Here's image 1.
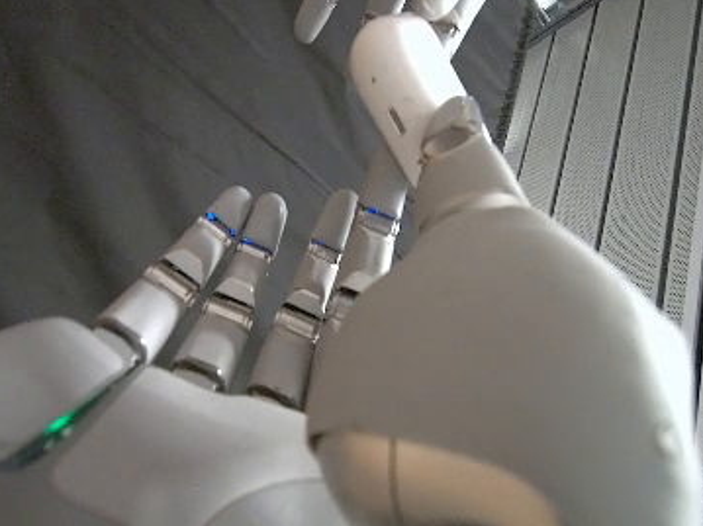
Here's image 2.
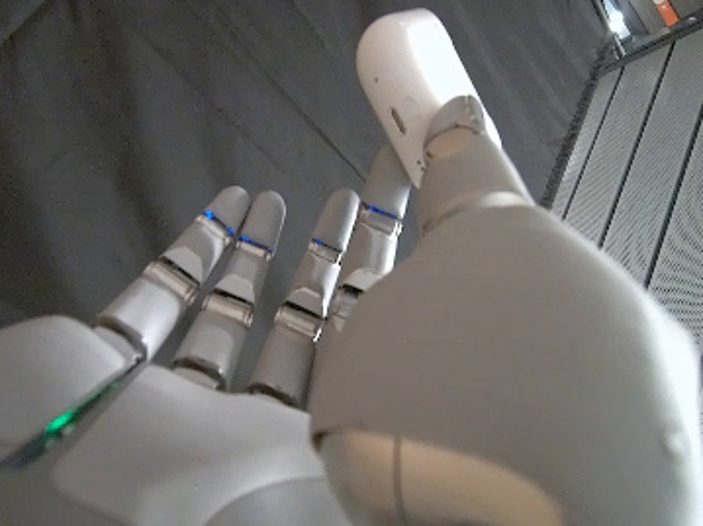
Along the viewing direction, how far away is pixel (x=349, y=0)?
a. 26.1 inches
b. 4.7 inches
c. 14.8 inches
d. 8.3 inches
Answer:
a
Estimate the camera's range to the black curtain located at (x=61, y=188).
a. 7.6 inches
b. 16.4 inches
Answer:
b
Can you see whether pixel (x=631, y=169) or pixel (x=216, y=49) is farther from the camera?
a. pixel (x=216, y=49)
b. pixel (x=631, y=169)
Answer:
b
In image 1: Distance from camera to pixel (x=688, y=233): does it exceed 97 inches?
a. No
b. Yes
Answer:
a
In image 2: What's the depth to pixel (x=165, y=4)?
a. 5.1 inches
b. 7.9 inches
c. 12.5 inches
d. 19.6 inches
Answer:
d
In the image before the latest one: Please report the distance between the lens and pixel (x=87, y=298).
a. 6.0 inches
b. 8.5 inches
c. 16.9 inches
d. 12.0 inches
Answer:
c
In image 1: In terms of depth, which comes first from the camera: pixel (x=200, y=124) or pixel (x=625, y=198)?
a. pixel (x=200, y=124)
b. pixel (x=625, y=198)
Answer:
a
